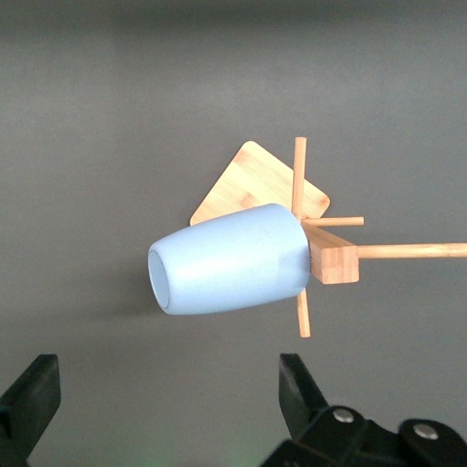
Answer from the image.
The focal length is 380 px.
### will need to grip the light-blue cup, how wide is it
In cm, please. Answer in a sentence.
A grasp on the light-blue cup requires a jaw opening of about 6.9 centimeters.

